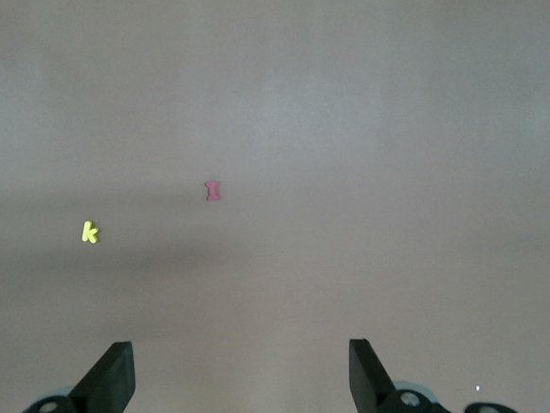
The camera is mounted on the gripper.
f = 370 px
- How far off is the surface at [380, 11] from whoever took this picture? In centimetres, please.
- 59.8 centimetres.
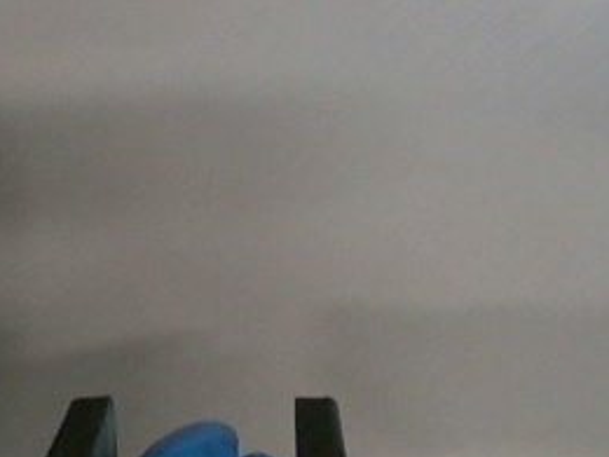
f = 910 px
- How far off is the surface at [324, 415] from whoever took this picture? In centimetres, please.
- 15.3 centimetres.
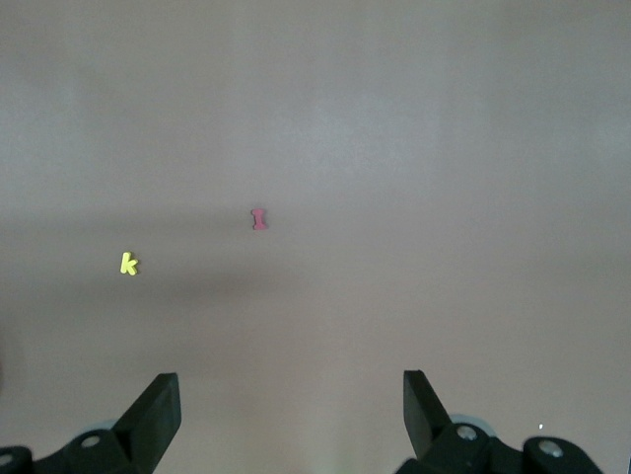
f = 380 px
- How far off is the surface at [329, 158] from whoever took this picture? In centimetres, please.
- 59.1 centimetres.
